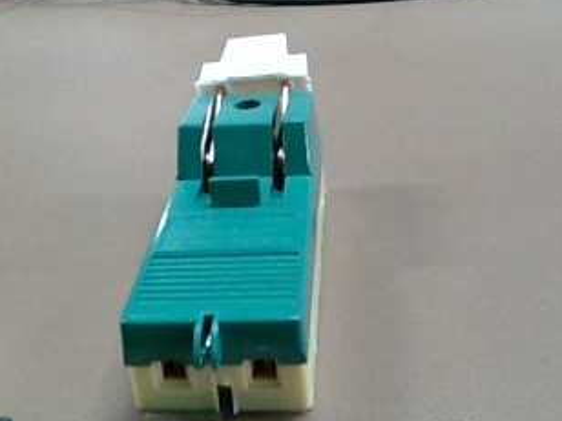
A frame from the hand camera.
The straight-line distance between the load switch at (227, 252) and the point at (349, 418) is 5 cm.
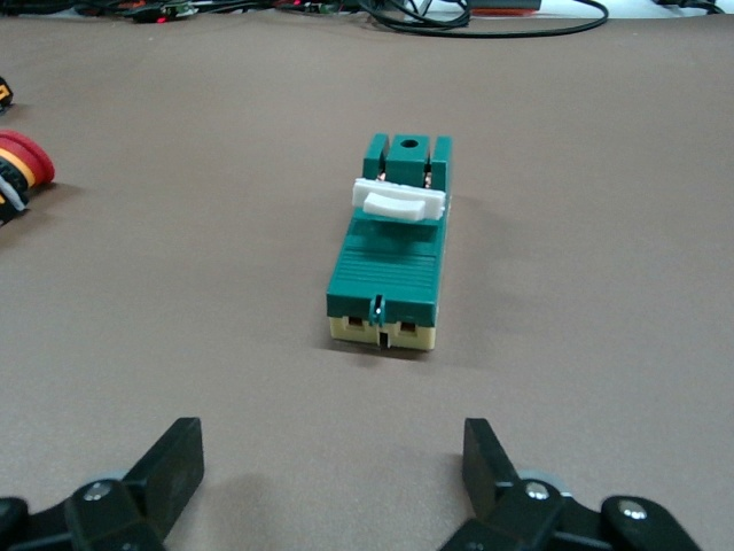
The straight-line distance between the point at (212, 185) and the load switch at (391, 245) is 16 cm.
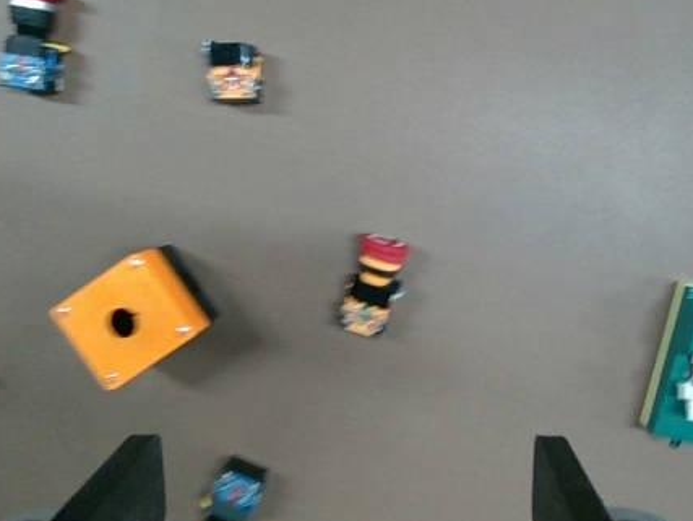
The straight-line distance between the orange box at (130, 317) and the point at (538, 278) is 30 cm.
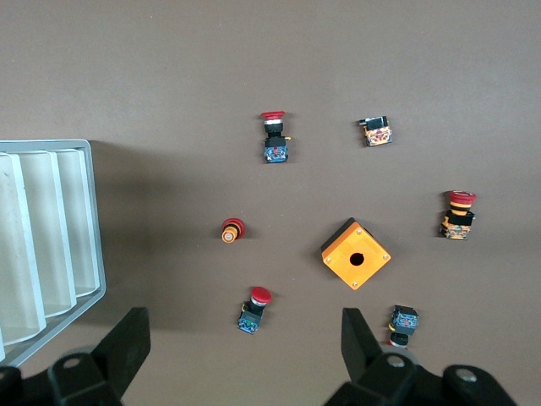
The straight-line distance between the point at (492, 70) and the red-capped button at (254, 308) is 53 cm.
